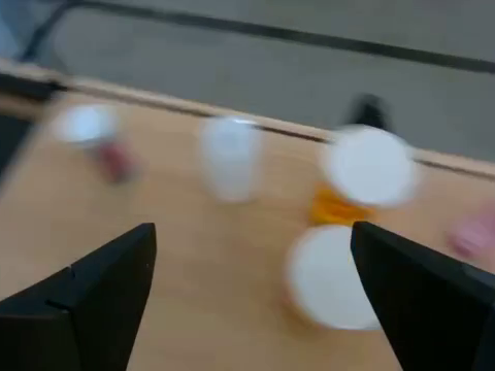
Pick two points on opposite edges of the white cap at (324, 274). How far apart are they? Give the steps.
True span ≈ 4.3 cm
Edge pixels: (311, 229), (340, 327)
Apparent span = sqrt((340 - 311)^2 + (327 - 229)^2) = 102 px
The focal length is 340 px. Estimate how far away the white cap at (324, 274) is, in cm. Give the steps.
Depth = focal length * true span / apparent span = 340 * 4.3 / 102 = 14.3 cm
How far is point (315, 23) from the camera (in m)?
1.550
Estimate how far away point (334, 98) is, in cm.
136.2
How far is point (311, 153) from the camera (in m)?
0.246
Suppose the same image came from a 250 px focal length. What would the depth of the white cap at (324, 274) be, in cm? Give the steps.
Depth = focal length * true span / apparent span = 250 * 4.3 / 102 = 10.5 cm
